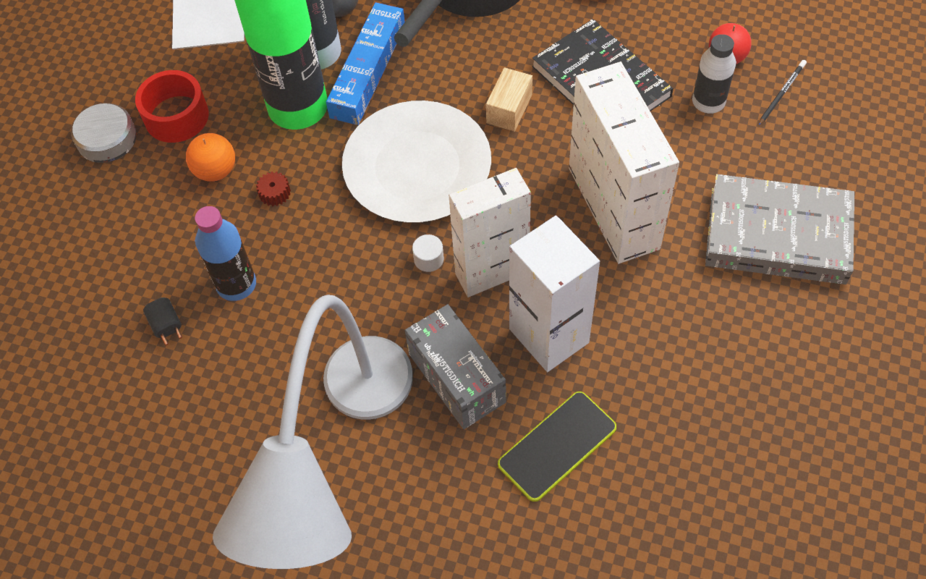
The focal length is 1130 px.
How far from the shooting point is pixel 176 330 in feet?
4.71

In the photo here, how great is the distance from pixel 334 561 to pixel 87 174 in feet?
2.20

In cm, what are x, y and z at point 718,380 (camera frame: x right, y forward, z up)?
(31.5, 138.9, -11.2)

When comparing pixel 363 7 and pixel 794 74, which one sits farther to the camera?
pixel 363 7

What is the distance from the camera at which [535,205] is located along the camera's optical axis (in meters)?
1.53

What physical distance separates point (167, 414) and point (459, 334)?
0.38 metres

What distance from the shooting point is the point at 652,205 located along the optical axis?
4.524ft

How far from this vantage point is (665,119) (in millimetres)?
1589

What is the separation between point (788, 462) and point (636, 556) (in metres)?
0.22

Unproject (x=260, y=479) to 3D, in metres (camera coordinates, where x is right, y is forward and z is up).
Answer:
(-0.179, 0.991, -0.167)

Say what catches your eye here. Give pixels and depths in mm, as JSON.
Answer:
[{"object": "bottle", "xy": [715, 75], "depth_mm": 1523}, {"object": "gear", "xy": [273, 189], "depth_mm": 1530}]

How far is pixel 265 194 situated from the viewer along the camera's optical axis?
1.53 metres

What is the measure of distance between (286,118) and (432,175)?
0.739 feet

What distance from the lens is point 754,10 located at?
1684mm

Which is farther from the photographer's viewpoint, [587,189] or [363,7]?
[363,7]

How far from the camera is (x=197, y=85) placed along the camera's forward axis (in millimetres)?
1590

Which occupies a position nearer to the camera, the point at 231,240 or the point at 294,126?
the point at 231,240

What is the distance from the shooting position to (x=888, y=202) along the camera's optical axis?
150.8 cm
